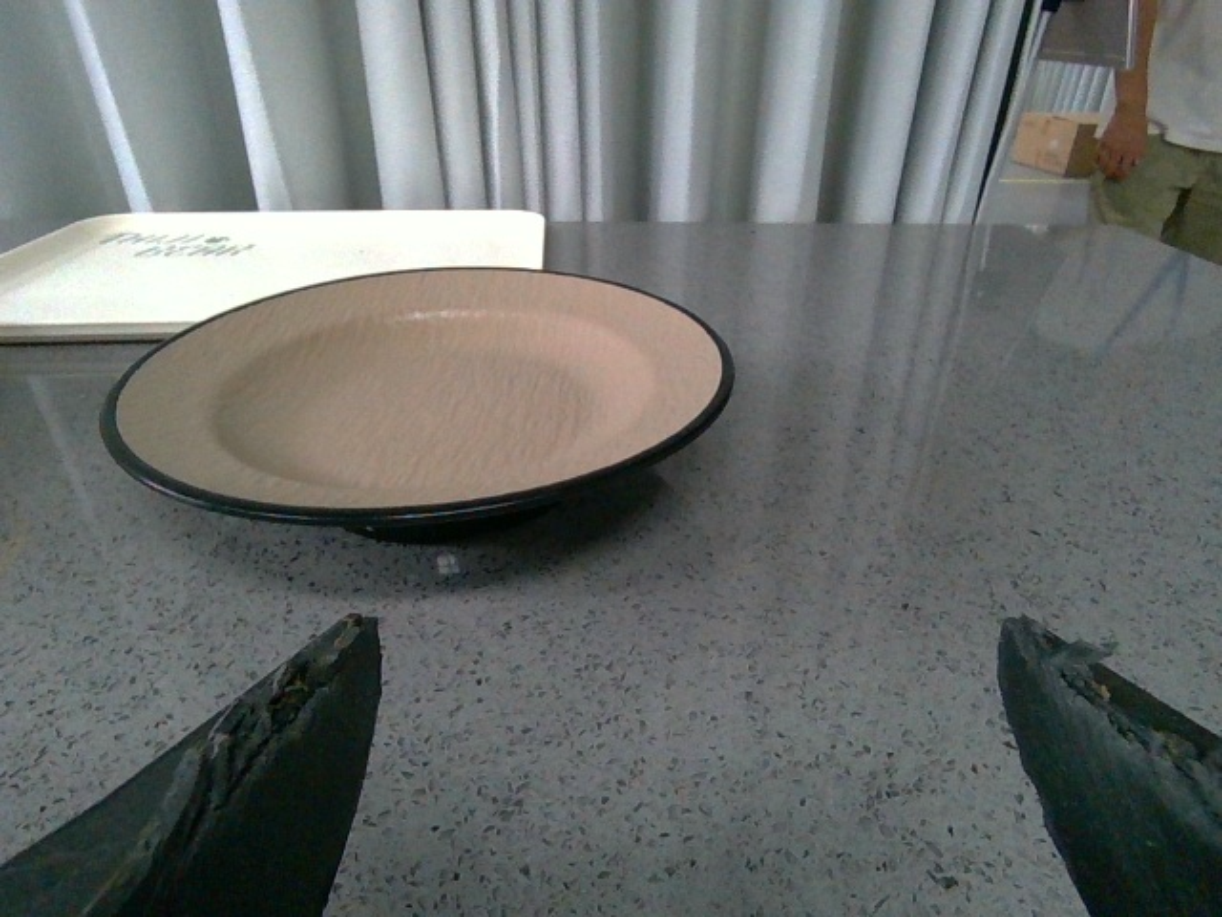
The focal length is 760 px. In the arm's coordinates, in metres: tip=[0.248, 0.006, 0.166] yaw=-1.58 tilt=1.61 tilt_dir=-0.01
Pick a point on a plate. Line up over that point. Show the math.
Plate: pixel (396, 402)
Going straight down, the gripper lands: below the image
Offset right in the image ≈ -0.101 m
Offset up in the image ≈ 0.216 m
Image right, in the arm's axes = (cos(yaw), sin(yaw)) = (cos(-1.58), sin(-1.58)) = (-0.009, -1.000)
Image up, in the arm's axes = (-sin(yaw), cos(yaw)) = (1.000, -0.009)
Move = offset right × image right + offset up × image up = -0.101 × (-0.009, -1.000) + 0.216 × (1.000, -0.009) = (0.217, 0.099) m
Goal = tip + move = (0.248, 0.006) + (0.217, 0.099) = (0.465, 0.105) m
Distance to move = √(0.217² + 0.099²) = 0.239 m
Already lined up (within 0.02 m)? 0.239 ≥ 0.02, so no
